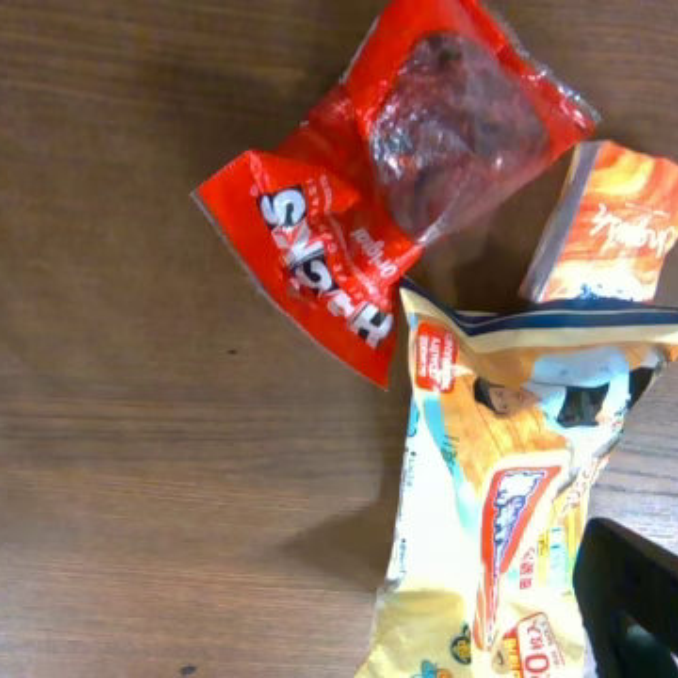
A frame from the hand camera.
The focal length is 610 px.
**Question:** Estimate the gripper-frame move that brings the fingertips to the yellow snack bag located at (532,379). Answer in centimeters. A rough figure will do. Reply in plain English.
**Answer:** In the gripper frame, the offset from the fingertips to the yellow snack bag located at (532,379) is 10 cm to the right, 5 cm down and 14 cm forward.

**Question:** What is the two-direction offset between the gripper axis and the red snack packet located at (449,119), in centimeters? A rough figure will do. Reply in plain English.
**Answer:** To line the gripper up with the red snack packet located at (449,119) in its own frame, it should move 7 cm to the right and 4 cm up.

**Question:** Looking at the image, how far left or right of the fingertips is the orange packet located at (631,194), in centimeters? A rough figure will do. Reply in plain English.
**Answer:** Measured sideways from the fingers, the position of the orange packet located at (631,194) is 15 cm to the right.

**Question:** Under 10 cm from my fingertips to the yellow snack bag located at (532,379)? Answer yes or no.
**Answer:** no

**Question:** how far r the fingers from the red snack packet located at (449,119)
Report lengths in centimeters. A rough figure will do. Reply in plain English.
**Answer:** From the fingertips, the distance to the red snack packet located at (449,119) comes to 20 cm.

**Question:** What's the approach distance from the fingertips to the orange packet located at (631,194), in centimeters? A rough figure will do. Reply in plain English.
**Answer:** Along the tool axis, the orange packet located at (631,194) sits beyond the tool tip by 19 cm.

